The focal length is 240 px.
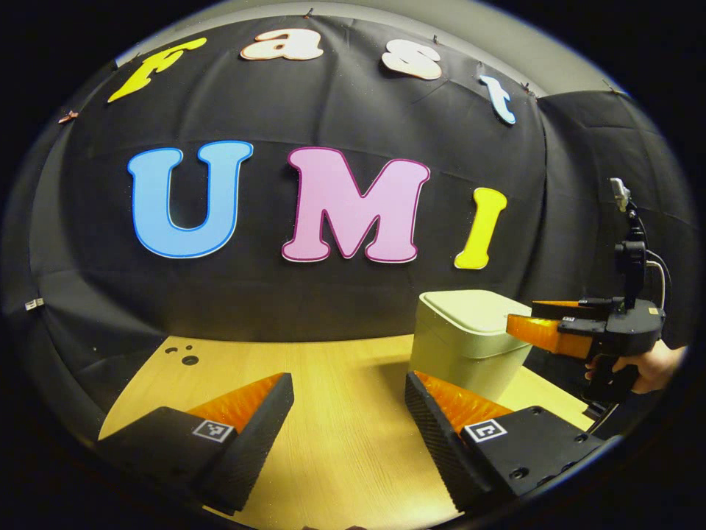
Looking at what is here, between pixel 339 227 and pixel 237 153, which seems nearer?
pixel 237 153

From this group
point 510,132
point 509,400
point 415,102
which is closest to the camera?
point 509,400

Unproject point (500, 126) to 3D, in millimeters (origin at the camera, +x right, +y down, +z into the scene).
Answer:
(532, -563, 574)

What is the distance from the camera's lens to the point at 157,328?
1.734 ft

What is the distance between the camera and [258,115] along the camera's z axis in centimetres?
40.4

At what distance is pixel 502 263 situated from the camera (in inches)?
30.26

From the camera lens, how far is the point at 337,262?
59.3 cm

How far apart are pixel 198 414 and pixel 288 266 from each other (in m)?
0.507

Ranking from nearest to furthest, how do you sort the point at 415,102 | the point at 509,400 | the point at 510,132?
the point at 509,400 → the point at 415,102 → the point at 510,132

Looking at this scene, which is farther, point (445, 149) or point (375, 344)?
point (375, 344)

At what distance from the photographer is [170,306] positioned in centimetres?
51.4

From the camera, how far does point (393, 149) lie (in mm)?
529

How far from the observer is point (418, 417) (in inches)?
4.06

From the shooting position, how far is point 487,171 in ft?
2.039

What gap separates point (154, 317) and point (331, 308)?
1.838 feet

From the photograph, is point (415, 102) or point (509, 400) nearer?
point (509, 400)

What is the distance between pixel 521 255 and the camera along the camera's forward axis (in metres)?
0.786

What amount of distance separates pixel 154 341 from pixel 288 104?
892mm

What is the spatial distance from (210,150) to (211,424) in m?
0.562

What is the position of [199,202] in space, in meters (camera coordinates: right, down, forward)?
(-0.347, -0.166, 0.436)

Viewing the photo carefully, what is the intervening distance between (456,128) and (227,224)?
0.704 m

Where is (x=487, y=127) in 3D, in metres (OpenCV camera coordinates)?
(0.462, -0.532, 0.569)

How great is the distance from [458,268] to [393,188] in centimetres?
36.9
